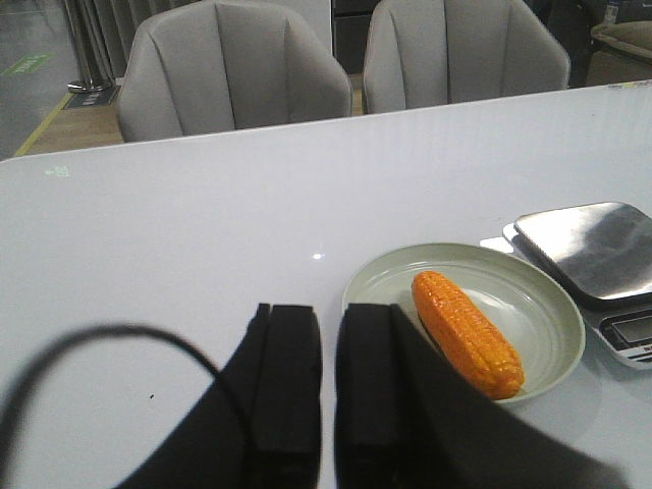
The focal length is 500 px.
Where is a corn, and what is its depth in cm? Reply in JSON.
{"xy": [474, 345], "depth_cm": 37.4}
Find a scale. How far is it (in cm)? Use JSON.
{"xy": [594, 247], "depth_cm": 47.6}
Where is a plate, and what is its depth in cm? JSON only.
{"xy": [537, 316], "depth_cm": 44.2}
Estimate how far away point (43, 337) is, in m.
0.469
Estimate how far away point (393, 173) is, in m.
0.720
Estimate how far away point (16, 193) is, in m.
0.722
